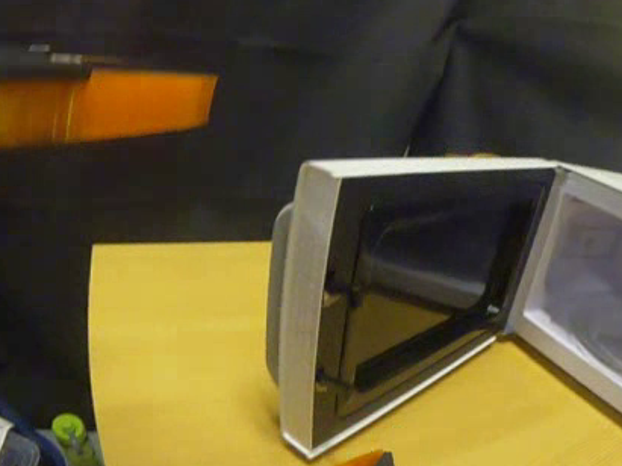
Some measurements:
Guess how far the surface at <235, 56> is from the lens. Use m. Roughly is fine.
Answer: 1.4
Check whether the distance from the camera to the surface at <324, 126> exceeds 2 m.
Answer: No.
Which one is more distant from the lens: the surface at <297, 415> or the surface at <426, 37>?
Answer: surface at <426, 37>
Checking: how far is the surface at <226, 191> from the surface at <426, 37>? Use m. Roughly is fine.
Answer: 0.7
